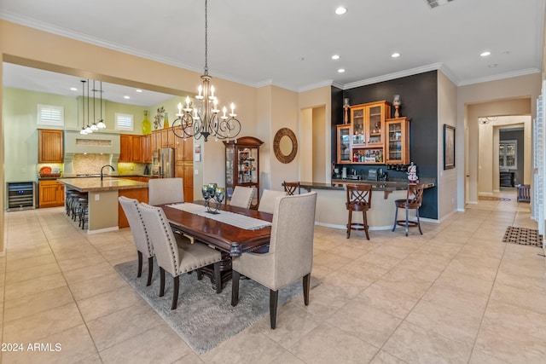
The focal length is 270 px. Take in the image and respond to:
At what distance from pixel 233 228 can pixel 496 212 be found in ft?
23.8

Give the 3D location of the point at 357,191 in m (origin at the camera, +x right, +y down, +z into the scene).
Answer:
(1.42, 0.16, 4.58)

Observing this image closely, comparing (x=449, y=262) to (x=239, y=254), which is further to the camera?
(x=449, y=262)

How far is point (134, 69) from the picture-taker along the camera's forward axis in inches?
177

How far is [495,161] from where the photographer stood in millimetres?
10094

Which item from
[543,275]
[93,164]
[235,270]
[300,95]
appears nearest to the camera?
[235,270]

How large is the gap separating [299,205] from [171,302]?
58.6 inches

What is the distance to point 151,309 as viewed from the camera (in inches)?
93.4

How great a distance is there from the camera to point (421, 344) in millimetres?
1908

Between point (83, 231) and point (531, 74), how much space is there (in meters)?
9.53

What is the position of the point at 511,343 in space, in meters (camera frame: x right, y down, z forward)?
(1.69, 1.14, 1.93)

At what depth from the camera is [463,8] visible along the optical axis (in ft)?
11.2

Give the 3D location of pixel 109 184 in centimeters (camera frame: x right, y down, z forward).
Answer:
(-322, 5, 536)

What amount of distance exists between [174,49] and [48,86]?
4.75m

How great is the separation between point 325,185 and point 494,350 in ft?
12.0

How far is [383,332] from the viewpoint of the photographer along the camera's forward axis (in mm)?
2051

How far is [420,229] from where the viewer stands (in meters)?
4.70

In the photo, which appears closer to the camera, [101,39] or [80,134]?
[101,39]

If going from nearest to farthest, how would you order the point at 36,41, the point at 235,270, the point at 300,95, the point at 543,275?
1. the point at 235,270
2. the point at 543,275
3. the point at 36,41
4. the point at 300,95

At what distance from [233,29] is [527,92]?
627cm

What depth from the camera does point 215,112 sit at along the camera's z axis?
11.0ft

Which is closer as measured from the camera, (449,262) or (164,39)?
(449,262)

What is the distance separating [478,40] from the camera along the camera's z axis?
4.32 meters
